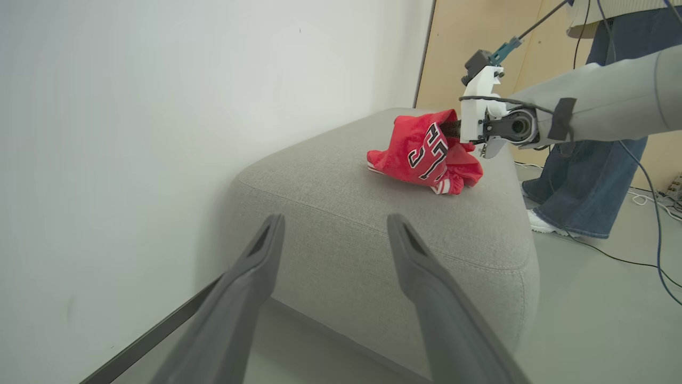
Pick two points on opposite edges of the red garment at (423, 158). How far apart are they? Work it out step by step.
True size: about 10.2 cm
Edge pixels: (419, 116), (427, 186)
Apparent size = sqrt((427 - 419)^2 + (186 - 116)^2) = 70 px
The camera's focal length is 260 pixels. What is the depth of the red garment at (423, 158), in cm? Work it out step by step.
Depth = focal length * true size / apparent size = 260 * 10.2 / 70 = 37.9 cm
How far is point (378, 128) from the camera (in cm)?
75.0
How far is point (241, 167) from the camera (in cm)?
56.5
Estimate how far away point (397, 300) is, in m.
0.349
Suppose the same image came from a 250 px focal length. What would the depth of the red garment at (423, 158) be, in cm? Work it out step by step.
Depth = focal length * true size / apparent size = 250 * 10.2 / 70 = 36.4 cm
